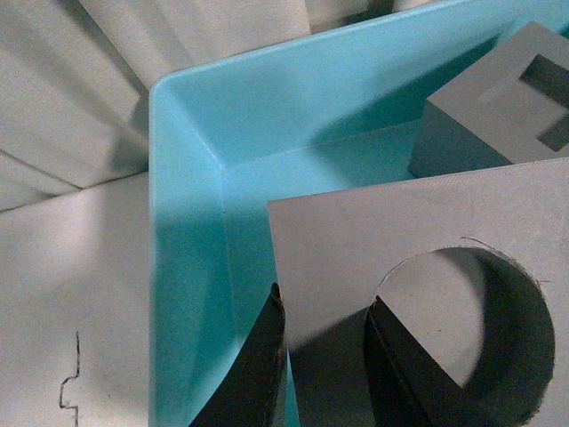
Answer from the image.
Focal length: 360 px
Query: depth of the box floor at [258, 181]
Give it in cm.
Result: 29.5 centimeters
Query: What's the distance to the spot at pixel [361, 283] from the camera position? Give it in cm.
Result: 9.2 centimeters
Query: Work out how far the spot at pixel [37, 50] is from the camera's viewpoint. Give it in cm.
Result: 19.2 centimeters
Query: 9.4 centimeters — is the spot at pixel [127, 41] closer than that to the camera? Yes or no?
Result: No
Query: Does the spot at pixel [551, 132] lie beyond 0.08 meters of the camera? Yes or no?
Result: Yes
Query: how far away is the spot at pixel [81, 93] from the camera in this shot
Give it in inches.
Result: 8.8 inches
